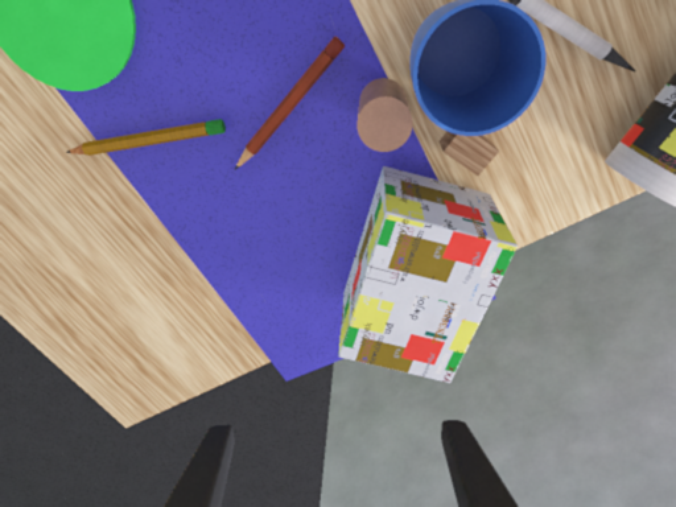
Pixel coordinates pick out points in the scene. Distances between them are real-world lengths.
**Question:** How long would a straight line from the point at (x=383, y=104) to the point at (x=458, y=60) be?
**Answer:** 71 mm

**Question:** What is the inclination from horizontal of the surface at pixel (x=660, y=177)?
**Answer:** 21 deg

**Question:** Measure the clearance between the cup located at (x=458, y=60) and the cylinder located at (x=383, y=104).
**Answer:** 7 mm

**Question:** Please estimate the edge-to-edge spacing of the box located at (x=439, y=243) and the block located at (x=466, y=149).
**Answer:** 17 mm

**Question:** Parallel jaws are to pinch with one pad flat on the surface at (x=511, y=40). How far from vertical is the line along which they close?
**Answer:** 86 deg

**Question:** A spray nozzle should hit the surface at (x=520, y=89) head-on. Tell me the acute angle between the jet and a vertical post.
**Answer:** 89 deg

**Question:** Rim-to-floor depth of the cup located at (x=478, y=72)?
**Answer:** 71 mm

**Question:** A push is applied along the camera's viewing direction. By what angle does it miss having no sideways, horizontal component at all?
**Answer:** 29 deg

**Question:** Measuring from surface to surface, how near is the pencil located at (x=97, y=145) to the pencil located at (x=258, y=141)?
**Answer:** 17 mm

